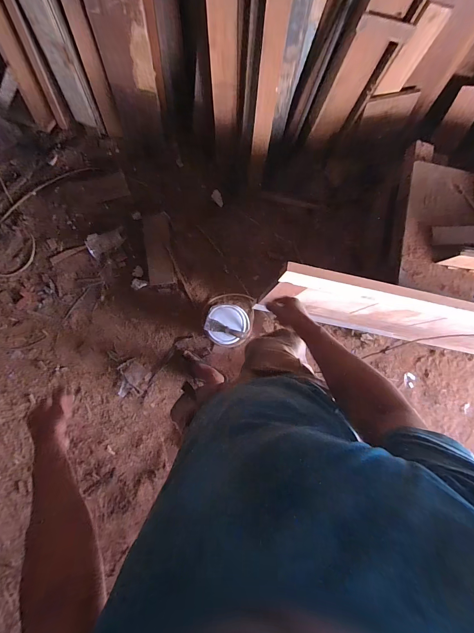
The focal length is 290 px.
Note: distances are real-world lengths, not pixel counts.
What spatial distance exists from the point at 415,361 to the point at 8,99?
2.443 metres

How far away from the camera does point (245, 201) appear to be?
1436 millimetres

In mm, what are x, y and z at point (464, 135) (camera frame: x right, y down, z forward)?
(1010, -805, 1278)

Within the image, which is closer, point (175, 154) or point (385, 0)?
point (385, 0)

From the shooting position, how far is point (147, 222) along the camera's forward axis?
1374 millimetres

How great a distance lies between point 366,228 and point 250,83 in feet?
2.624

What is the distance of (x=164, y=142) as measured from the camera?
1471 millimetres

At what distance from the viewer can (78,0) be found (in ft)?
3.207

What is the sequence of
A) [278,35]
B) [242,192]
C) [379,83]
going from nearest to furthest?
[278,35]
[379,83]
[242,192]

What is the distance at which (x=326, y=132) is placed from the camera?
1235 millimetres

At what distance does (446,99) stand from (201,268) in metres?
1.276

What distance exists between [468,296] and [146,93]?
1.568 metres

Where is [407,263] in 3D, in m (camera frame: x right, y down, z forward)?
(0.615, -0.193, 1.039)

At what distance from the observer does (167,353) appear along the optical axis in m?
1.507

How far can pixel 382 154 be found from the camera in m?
1.306

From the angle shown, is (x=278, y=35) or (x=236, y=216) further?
(x=236, y=216)

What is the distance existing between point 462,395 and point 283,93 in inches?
70.46

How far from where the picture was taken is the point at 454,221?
3.571ft

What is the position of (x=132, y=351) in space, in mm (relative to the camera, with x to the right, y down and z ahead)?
(-547, 180, 1487)

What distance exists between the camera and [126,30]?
1.059 meters

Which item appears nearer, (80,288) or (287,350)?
(287,350)

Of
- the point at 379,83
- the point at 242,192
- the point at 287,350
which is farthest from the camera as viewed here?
the point at 242,192

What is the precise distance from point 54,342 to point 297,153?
154.3 centimetres
